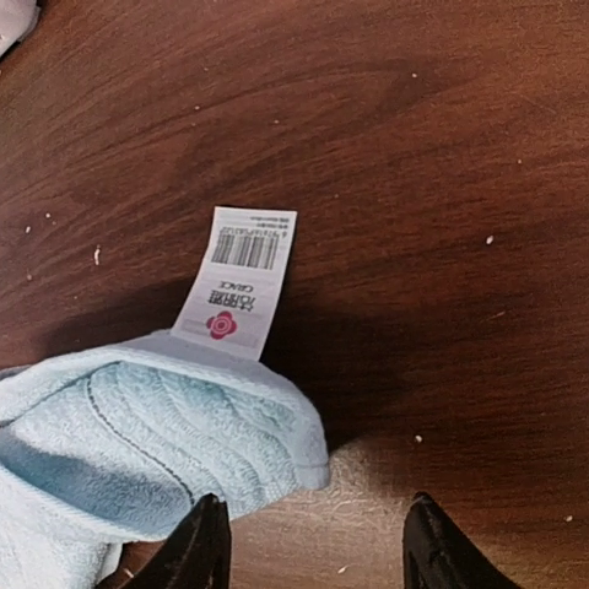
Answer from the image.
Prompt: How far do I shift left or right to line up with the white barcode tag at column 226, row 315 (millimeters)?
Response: 27 millimeters to the left.

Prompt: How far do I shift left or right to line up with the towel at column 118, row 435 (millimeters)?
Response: 66 millimeters to the left.

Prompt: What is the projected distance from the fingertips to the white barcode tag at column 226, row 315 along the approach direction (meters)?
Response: About 0.051 meters along the axis.

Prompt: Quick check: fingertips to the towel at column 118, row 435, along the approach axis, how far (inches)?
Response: 1.3 inches more.

